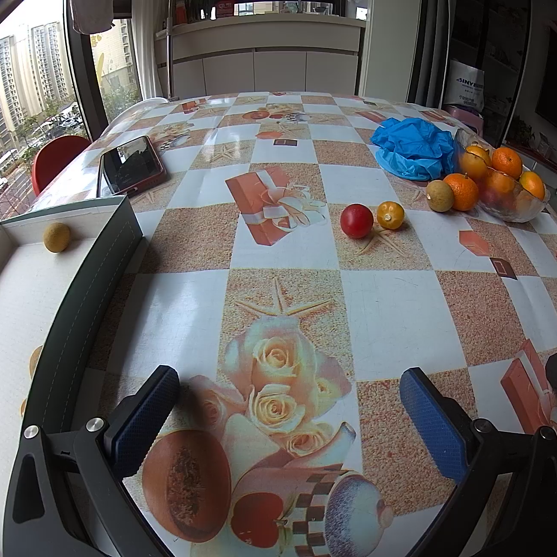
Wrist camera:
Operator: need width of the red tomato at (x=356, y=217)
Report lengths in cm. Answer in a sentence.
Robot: A gripper closing on the red tomato at (x=356, y=217) needs an opening of about 2.1 centimetres.
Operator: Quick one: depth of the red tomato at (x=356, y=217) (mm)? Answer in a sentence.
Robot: The red tomato at (x=356, y=217) lies at roughly 155 millimetres from the camera.
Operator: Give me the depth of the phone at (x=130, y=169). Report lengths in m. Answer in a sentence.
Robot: The phone at (x=130, y=169) lies at roughly 0.222 metres from the camera.
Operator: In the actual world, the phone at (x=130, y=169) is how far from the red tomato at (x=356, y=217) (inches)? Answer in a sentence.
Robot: From the phone at (x=130, y=169) to the red tomato at (x=356, y=217) it is 9.3 inches.
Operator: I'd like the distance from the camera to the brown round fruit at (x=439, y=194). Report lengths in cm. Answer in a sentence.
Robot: From where the picture was taken, the brown round fruit at (x=439, y=194) is about 17.4 centimetres away.
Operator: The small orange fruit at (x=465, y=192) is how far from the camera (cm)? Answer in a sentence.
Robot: From where the picture was taken, the small orange fruit at (x=465, y=192) is about 17.6 centimetres away.
